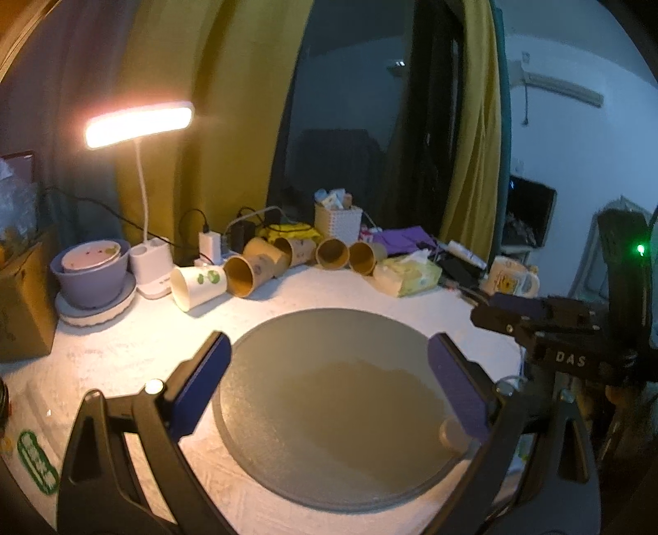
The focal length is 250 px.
Q1. Along the optical axis, what's the offset from the white paper cup at (198, 286) to the point at (171, 238)?
(A) 8 centimetres (B) 5 centimetres
A1. A

Q2. Of the point at (135, 221) and the point at (485, 211), which has the smaller depth?
(A) the point at (135, 221) (B) the point at (485, 211)
A2. A

Q3. From this vantage point, how far off is the point at (309, 397)?
(A) 25 centimetres (B) 14 centimetres
A3. A

Q4. How far into the scene is the point at (156, 254), counting from the camera?
(A) 20 centimetres (B) 75 centimetres (C) 39 centimetres (D) 144 centimetres
A4. C

Q5. Find the depth of the point at (399, 476).
(A) 29 centimetres (B) 9 centimetres (C) 16 centimetres
A5. C

